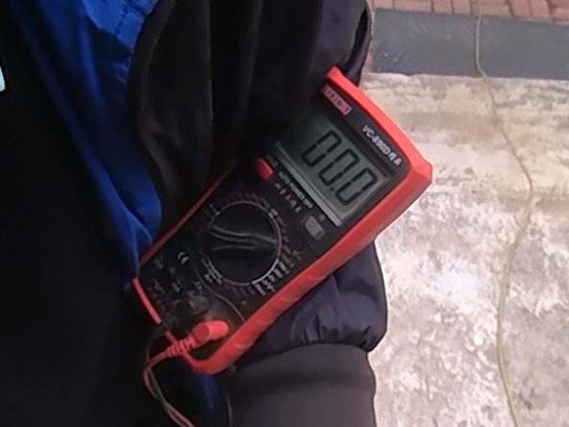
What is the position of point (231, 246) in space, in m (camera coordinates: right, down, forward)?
(-0.031, 0.019, 0.337)

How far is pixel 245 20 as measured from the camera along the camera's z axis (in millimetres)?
249

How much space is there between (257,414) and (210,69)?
0.644 ft

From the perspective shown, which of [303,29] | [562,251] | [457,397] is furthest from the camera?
[562,251]

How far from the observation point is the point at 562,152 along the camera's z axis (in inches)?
79.40

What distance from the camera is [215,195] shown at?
0.349 m

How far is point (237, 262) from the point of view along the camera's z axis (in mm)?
340

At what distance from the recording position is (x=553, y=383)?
4.734ft

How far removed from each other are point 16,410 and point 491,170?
1.789 metres

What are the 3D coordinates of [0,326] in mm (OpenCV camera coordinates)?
(-131, 52, 271)

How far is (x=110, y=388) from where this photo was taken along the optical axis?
1.203 ft

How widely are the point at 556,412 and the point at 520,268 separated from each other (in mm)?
376

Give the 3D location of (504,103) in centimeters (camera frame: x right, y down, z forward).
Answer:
(88.0, -44.1, 235.3)

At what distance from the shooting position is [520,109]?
2319mm

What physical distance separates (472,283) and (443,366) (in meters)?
0.249

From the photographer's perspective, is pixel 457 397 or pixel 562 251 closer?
pixel 457 397

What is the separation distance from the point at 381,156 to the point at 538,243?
147.1 cm

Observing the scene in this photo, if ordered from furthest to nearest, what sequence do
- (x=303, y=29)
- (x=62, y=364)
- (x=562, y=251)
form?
(x=562, y=251) → (x=62, y=364) → (x=303, y=29)

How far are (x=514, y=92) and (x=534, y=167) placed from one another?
0.581m

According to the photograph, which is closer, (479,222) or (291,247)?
(291,247)

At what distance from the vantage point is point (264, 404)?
33.4 cm

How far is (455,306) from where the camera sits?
1545 millimetres

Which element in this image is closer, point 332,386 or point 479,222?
point 332,386
